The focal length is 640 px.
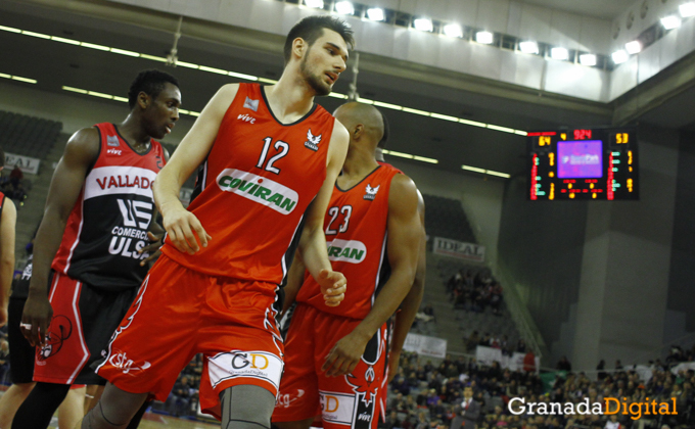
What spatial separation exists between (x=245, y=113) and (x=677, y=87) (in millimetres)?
14538

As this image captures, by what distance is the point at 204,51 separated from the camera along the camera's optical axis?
645 inches

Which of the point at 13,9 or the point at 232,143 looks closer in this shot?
the point at 232,143

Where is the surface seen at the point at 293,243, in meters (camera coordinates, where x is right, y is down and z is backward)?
(-0.21, 0.11, -2.46)

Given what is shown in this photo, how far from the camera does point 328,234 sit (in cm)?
321

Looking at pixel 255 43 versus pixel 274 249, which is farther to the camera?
pixel 255 43

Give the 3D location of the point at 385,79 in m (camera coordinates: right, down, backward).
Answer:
(0.97, -3.44, -16.33)

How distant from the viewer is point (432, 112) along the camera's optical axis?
1827 centimetres

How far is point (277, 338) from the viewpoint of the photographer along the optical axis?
2281mm

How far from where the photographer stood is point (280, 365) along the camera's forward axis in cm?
217

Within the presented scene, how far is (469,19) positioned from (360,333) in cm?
1469

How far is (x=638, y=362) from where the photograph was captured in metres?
16.4

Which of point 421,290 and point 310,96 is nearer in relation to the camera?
point 310,96

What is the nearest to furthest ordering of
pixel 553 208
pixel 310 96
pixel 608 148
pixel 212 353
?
pixel 212 353 < pixel 310 96 < pixel 608 148 < pixel 553 208

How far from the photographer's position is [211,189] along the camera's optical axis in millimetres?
2352

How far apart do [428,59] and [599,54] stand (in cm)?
460

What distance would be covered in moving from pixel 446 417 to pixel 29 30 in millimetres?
14288

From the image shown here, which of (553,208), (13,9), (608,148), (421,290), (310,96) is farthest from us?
(553,208)

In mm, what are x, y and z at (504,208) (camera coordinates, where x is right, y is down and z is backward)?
(5893, -211, -24156)

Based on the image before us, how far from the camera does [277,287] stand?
2365 millimetres

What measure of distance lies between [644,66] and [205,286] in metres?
15.3

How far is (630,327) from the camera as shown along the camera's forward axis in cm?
1659

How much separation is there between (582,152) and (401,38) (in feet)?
17.0
